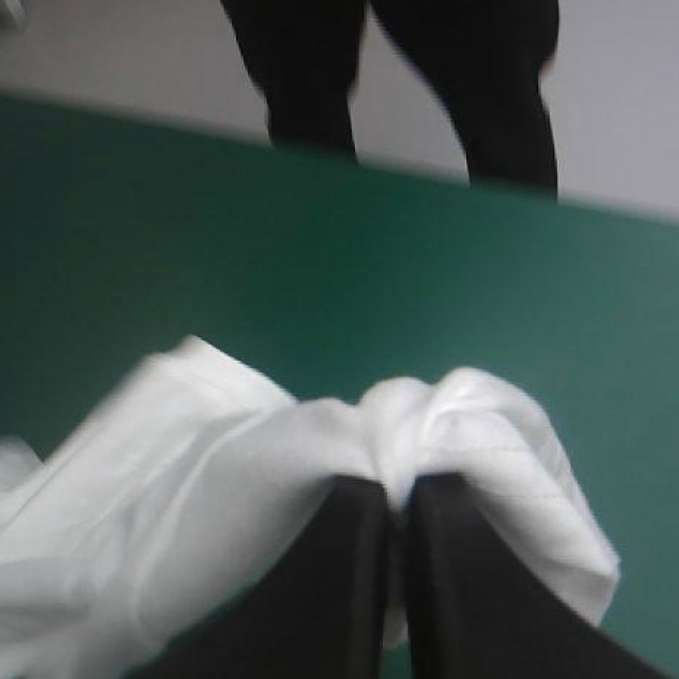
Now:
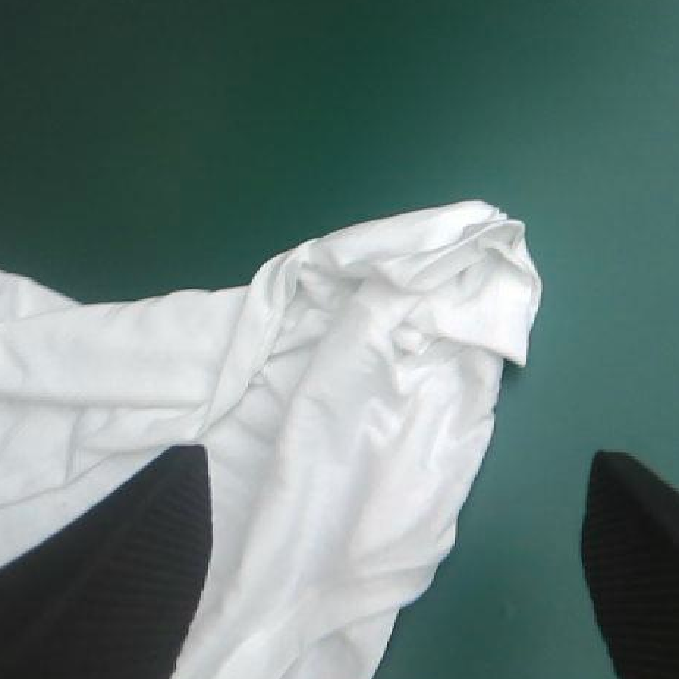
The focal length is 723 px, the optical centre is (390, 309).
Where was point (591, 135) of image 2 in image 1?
[544, 318]
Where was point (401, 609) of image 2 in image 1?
out of view
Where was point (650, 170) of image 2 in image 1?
[591, 341]
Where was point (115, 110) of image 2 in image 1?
[174, 322]
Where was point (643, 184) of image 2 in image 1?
[587, 351]
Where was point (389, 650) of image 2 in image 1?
out of view
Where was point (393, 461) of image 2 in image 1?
hidden
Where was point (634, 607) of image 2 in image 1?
on the gripper
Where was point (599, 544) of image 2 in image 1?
on the gripper
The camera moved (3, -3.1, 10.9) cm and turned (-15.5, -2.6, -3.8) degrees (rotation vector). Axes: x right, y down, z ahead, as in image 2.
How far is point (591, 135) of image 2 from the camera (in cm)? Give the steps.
Match in image 1: (544, 318)
Lens distortion: small
Without the rotation = (544, 318) rotated by (15.5, 2.6, 3.8) degrees = (590, 129)
Shift in y = 129 - 135 = -6 px, too small to triangulate
Depth ~ 41.7 cm
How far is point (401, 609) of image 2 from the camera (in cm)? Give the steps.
Match in image 1: out of view, so can't triangulate
Depth ~ 34.8 cm
